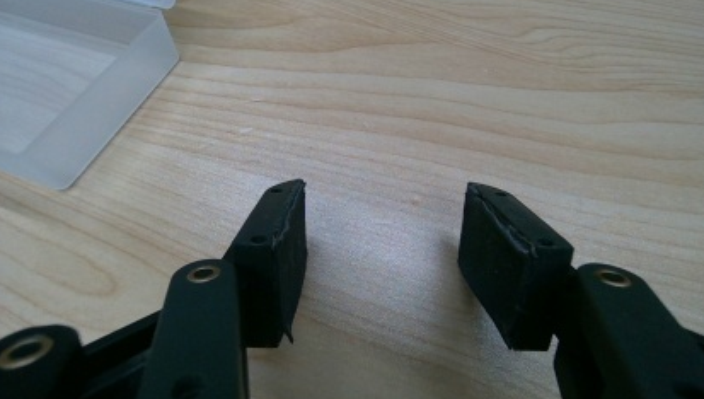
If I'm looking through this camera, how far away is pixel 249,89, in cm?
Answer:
about 14.2 centimetres
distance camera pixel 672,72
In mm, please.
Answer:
about 148 millimetres
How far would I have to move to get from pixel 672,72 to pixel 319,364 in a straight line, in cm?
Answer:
about 17.4 centimetres
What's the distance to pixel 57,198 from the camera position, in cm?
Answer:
about 11.8 centimetres
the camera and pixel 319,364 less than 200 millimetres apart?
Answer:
yes
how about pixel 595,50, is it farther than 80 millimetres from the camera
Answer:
yes
